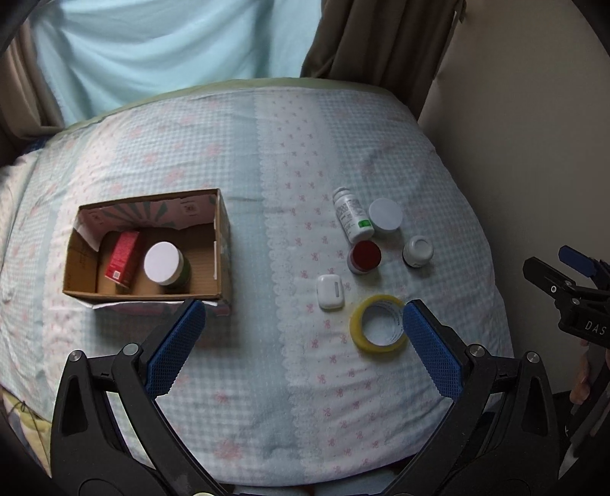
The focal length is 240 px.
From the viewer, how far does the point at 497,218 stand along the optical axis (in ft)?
1.75

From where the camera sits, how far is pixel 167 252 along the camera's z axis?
12.92 inches

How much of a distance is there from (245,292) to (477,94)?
856mm

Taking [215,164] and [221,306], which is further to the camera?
[215,164]

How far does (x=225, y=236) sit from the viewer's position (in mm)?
351

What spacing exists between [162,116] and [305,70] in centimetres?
52.8

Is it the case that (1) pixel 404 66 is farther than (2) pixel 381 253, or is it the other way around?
(1) pixel 404 66

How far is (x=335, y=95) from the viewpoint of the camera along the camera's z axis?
626mm

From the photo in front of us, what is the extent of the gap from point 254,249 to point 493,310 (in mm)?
528

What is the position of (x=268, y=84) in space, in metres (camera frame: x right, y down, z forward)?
(-0.113, -0.469, 0.626)

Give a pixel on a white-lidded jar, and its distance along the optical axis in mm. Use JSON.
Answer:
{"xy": [164, 263], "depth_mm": 320}

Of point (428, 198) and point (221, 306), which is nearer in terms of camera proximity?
point (221, 306)

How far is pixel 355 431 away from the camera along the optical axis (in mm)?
271

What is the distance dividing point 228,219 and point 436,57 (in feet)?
2.82

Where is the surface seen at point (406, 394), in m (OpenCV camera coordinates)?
(0.172, 0.271, 0.302)

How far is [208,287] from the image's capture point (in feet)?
1.19

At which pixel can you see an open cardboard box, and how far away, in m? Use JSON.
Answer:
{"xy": [223, 244], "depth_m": 0.327}

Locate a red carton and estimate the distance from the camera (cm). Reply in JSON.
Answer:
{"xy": [122, 260], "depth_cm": 32.1}

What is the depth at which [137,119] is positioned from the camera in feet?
1.72

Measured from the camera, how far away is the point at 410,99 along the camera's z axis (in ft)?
2.45
